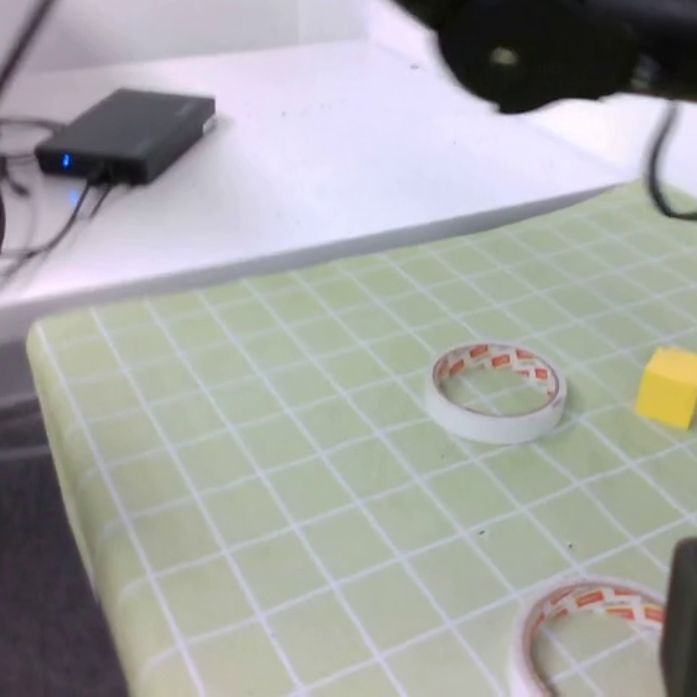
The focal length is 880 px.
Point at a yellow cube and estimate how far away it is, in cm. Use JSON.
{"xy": [678, 373], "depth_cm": 57.5}
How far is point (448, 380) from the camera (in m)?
0.624
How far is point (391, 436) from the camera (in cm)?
57.0
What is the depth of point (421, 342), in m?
0.663
